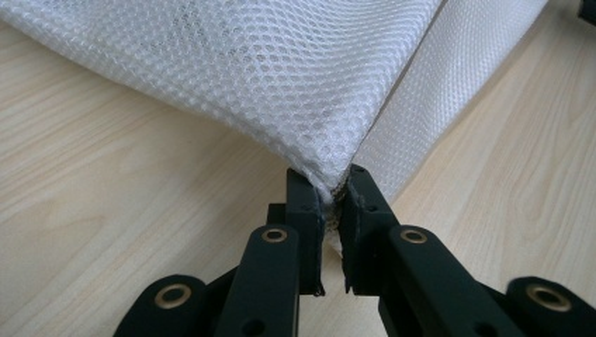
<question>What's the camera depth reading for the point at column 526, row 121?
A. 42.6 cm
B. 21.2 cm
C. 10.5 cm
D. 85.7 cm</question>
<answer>B. 21.2 cm</answer>
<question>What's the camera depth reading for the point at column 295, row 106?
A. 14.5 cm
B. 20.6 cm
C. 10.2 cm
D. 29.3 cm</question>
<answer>C. 10.2 cm</answer>
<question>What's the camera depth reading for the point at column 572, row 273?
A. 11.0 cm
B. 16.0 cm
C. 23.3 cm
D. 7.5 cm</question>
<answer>B. 16.0 cm</answer>
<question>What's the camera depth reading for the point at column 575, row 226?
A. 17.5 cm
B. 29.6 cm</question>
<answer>A. 17.5 cm</answer>
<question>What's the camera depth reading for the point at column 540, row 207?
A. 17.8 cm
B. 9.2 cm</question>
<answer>A. 17.8 cm</answer>
